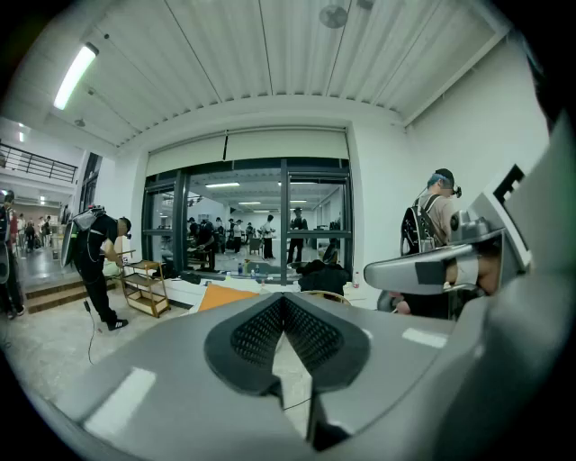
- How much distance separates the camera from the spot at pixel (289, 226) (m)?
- 1.73m
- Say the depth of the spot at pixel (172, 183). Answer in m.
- 1.75m
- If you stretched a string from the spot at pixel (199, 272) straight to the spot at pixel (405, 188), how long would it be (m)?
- 3.23m
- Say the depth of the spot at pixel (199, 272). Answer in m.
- 1.87m
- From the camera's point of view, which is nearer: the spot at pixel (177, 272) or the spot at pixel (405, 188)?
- the spot at pixel (405, 188)
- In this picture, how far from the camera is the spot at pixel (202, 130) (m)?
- 1.56m
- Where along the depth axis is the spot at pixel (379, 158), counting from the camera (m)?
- 1.45m
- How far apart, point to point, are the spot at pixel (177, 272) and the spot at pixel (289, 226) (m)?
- 1.87m
